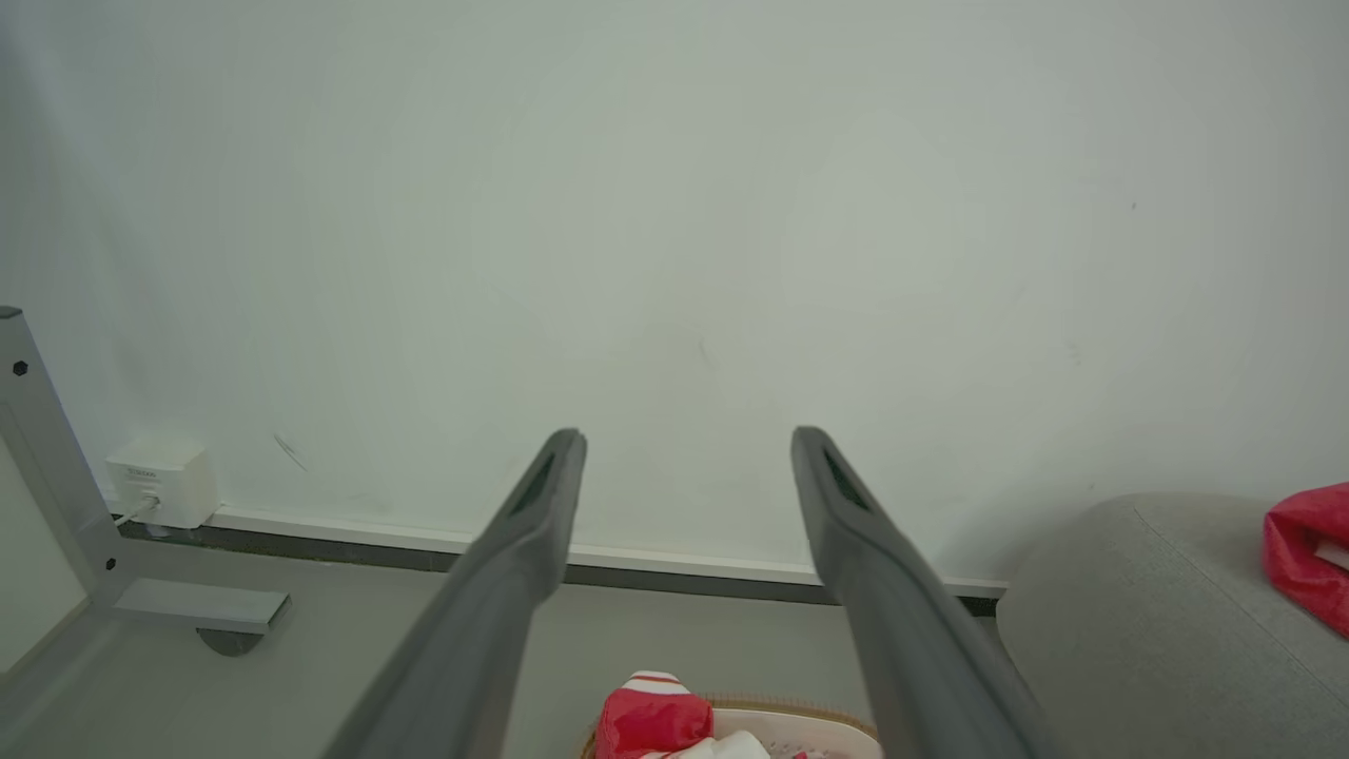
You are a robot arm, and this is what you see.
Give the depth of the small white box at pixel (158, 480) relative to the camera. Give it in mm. 565mm
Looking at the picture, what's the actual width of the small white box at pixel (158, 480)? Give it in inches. 4.1in
